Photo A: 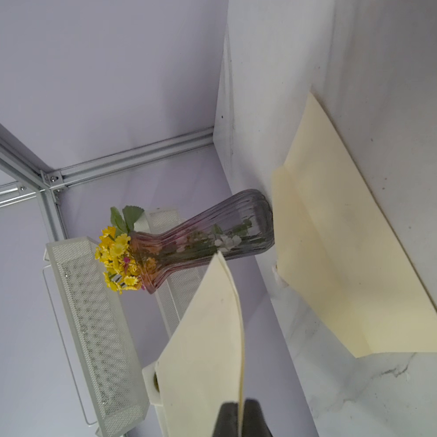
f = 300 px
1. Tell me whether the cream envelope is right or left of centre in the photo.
right
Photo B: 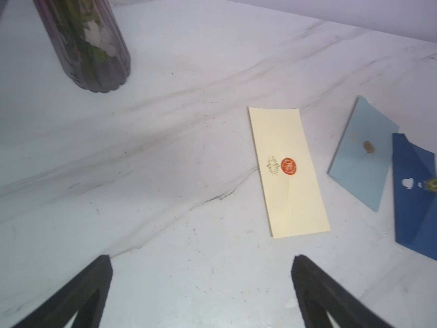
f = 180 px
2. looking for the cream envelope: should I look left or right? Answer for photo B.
right
